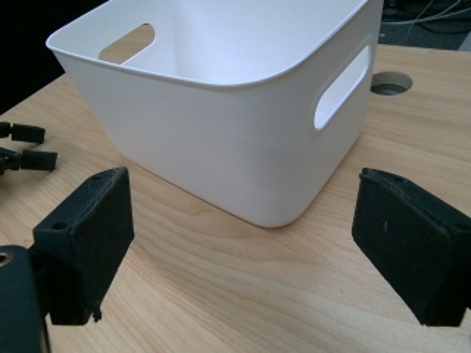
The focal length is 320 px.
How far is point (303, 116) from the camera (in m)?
0.189
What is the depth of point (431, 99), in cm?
33.5
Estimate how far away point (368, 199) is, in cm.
9.3
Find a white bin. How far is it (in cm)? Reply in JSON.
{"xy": [230, 108], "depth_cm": 17.3}
